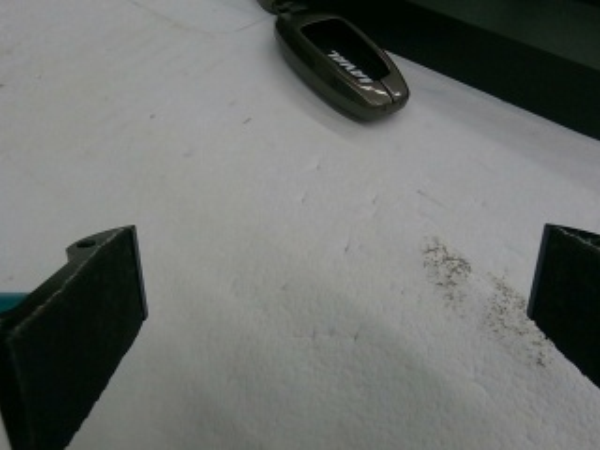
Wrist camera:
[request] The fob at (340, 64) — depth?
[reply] 7.5in
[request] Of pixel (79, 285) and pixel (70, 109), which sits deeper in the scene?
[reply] pixel (70, 109)
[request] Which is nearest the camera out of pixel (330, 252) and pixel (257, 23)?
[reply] pixel (330, 252)
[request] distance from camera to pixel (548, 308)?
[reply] 3.6in
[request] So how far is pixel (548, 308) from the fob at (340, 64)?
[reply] 5.6in
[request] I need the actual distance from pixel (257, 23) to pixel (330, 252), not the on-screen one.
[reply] 6.4in
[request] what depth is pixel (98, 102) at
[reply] 7.5in
